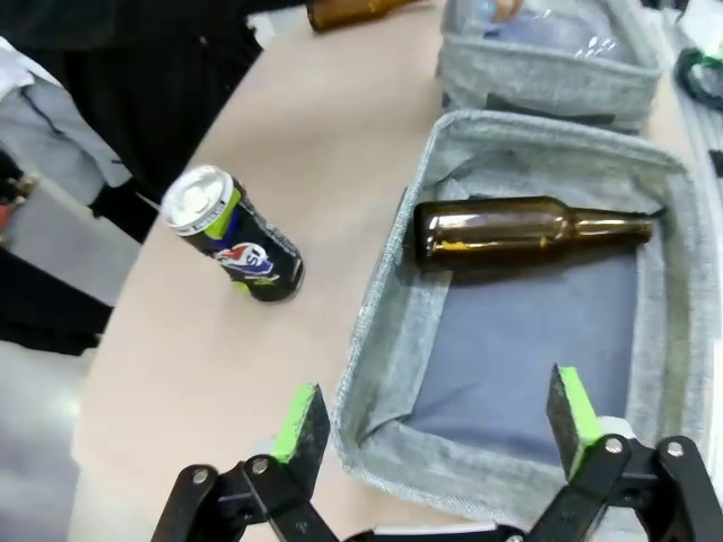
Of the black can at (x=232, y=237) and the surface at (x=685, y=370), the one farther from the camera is the black can at (x=232, y=237).
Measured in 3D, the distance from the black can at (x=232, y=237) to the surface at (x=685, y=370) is 324 millimetres.
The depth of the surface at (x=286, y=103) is 491 millimetres.
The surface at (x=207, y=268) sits 404 millimetres from the camera.
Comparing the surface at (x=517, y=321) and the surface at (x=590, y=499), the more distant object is the surface at (x=517, y=321).
